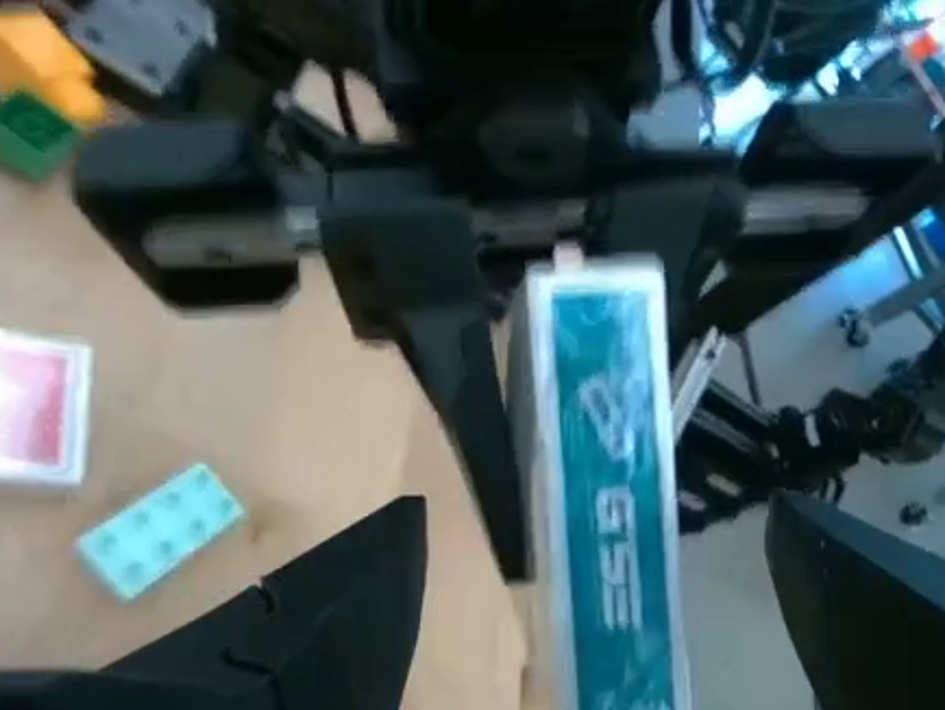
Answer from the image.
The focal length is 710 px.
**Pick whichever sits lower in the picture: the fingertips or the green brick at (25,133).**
the fingertips

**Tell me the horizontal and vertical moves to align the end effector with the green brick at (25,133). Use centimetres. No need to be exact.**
25 left; 6 up

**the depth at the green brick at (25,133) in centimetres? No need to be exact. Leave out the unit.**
34

